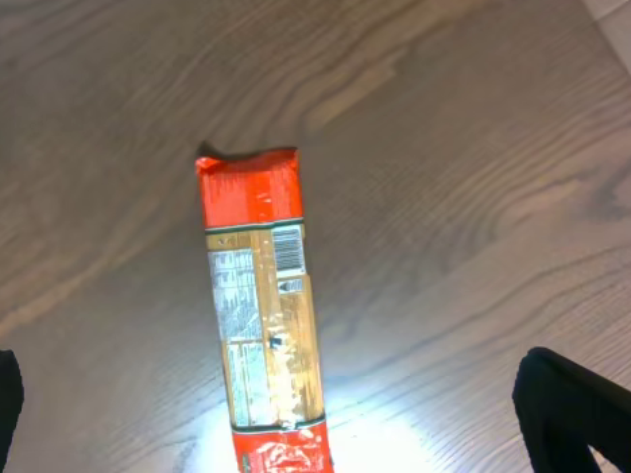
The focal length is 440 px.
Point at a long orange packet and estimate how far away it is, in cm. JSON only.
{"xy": [260, 310], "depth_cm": 38.6}
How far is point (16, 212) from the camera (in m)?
0.418
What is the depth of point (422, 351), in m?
0.414
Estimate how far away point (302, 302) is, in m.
0.390
